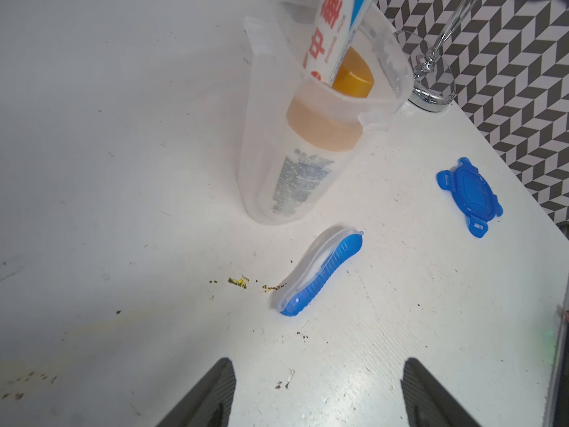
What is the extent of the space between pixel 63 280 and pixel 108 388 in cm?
6.9

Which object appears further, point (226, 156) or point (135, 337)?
point (226, 156)

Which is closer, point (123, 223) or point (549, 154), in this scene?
point (123, 223)

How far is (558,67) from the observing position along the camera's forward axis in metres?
0.37

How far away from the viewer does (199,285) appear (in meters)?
0.18

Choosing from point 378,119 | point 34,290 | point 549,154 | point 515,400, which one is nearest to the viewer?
point 378,119

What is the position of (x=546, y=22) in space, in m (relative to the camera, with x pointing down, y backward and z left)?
(-0.294, -0.366, -0.426)

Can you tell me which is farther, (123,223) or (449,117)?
(449,117)

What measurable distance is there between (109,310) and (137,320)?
0.02 m

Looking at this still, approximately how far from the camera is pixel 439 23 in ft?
1.56

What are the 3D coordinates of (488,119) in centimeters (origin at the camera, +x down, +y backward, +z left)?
(-18.6, -47.2, -42.7)

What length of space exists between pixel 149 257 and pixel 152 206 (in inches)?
1.52

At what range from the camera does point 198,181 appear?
0.716ft

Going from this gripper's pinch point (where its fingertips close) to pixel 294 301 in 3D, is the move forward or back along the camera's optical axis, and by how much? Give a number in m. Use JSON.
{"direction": "forward", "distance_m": 0.098}

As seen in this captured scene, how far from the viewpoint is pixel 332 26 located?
0.358 ft

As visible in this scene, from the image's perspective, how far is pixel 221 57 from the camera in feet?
0.94

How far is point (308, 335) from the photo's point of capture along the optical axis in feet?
0.63

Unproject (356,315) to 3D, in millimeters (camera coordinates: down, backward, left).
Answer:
(89, -211, -68)

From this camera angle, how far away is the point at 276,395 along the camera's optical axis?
16.8cm

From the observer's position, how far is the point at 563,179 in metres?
0.42

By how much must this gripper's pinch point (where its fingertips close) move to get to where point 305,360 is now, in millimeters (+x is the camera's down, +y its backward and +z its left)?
(53, -92, -7)

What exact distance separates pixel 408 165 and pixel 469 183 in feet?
0.35

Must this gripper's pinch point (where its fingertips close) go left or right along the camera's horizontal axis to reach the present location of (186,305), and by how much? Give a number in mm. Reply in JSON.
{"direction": "left", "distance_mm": 79}

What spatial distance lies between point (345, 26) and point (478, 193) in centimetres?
35.1

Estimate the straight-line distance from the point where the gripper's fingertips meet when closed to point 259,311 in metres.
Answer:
0.10

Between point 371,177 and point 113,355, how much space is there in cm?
28.1

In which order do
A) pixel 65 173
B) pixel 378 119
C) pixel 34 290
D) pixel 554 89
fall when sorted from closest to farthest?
pixel 378 119
pixel 34 290
pixel 65 173
pixel 554 89
